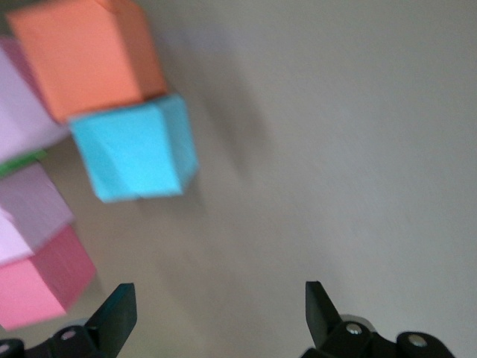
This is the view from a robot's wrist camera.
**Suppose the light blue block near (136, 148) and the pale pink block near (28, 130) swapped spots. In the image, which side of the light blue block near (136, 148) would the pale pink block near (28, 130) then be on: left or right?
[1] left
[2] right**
2

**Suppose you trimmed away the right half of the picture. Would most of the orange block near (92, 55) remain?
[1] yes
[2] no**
1

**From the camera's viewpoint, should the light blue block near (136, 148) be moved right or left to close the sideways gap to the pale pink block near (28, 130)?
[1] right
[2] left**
2

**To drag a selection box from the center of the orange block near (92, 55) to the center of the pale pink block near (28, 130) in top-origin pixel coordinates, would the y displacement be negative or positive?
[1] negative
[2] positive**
2

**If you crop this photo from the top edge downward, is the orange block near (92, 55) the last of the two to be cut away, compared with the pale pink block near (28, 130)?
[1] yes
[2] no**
2

